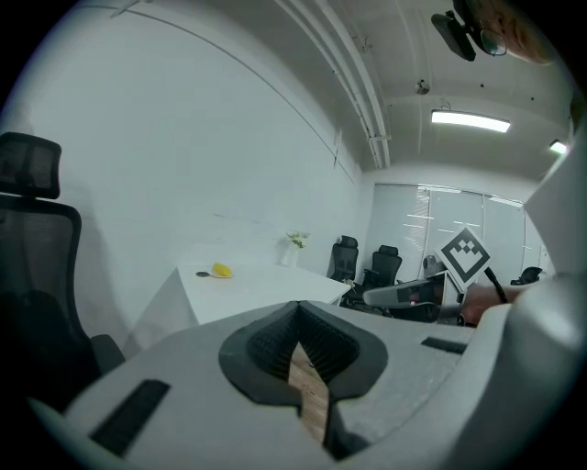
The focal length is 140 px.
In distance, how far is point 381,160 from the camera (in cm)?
226.1

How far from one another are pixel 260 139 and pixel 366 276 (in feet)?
8.241

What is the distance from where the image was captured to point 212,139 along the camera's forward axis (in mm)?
621

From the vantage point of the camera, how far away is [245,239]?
0.923 metres

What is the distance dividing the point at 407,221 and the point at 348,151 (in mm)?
1694

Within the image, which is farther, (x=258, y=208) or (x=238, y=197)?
(x=258, y=208)

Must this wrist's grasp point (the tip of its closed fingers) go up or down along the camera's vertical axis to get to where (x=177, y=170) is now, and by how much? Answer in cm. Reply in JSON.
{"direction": "up", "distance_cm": 37.7}

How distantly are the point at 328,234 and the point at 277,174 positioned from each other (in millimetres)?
1124

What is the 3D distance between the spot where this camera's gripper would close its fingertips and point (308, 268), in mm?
1553

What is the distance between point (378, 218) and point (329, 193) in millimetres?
1489

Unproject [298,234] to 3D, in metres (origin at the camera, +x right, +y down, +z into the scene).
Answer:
(0.030, -0.003, 1.136)

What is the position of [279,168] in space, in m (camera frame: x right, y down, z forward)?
(-0.123, -0.527, 1.034)

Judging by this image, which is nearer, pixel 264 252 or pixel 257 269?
pixel 257 269

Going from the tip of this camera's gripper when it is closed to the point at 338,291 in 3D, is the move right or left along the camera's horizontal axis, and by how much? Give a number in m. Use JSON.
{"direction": "right", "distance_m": 0.262}

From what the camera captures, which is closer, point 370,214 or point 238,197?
point 238,197

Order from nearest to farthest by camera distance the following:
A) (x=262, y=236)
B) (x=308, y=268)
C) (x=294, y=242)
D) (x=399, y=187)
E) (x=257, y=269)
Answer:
(x=257, y=269) → (x=262, y=236) → (x=294, y=242) → (x=308, y=268) → (x=399, y=187)

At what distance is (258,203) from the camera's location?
3.114 ft

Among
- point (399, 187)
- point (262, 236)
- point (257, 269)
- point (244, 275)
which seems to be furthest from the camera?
point (399, 187)

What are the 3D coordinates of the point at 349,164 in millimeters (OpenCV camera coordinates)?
(922, -1179, 2098)

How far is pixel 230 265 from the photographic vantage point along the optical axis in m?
0.863

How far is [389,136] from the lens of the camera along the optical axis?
1575 millimetres

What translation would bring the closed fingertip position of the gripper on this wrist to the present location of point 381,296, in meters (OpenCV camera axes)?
(0.119, 0.037, 0.066)

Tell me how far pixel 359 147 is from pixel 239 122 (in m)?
2.634

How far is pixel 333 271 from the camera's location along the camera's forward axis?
7.388ft

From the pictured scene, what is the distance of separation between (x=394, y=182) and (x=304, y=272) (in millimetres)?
2662

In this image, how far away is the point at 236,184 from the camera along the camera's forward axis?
0.801 m

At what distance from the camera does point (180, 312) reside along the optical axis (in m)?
0.629
